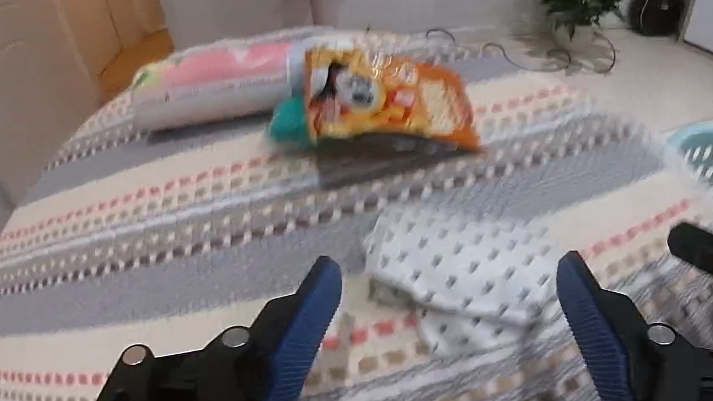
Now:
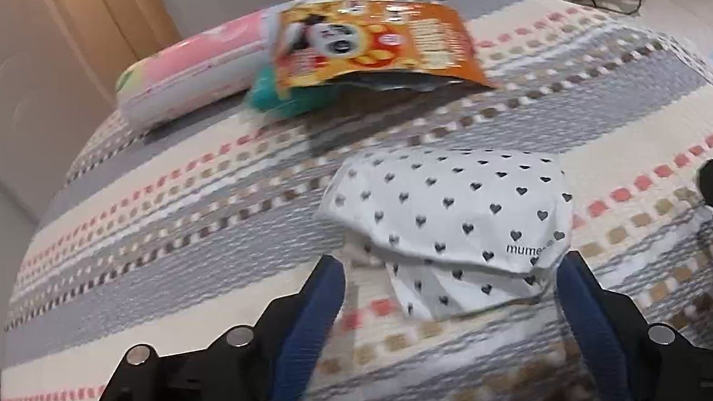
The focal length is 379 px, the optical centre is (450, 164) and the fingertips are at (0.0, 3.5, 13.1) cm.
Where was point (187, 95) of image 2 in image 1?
[203, 109]
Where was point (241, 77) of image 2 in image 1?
[258, 102]
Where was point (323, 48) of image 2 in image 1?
[348, 99]
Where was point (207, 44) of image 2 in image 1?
[231, 65]
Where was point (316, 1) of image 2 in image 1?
[338, 46]
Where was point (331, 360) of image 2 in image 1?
[339, 367]
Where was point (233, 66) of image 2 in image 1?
[254, 92]
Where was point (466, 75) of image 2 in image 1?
[463, 141]
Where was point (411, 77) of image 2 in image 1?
[420, 138]
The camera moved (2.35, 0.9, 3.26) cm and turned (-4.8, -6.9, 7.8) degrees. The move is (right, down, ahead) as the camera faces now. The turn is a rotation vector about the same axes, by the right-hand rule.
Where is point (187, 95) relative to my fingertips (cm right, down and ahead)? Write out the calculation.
Match in image 1: (203, 109)
Lens distortion: too large to triangulate
Depth by eye ~ 19.4 cm
Right of the camera ~ -16.6 cm
Down from the camera ~ -4.4 cm
Offset = (right, down, depth) - fingertips = (-16.6, -4.4, 19.4) - (0.0, 3.5, 13.1) = (-16.6, -7.9, 6.3) cm
Would the fingertips close on that exact spot? no
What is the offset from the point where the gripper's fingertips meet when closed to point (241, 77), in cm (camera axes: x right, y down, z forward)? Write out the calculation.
Match in image 1: (258, 102)
Lens distortion: too large to triangulate
Depth by eye ~ 19.7 cm
Right of the camera ~ -12.4 cm
Down from the camera ~ -5.2 cm
Offset = (right, down, depth) - fingertips = (-12.4, -5.2, 19.7) - (0.0, 3.5, 13.1) = (-12.4, -8.7, 6.6) cm
Would the fingertips close on that exact spot? no
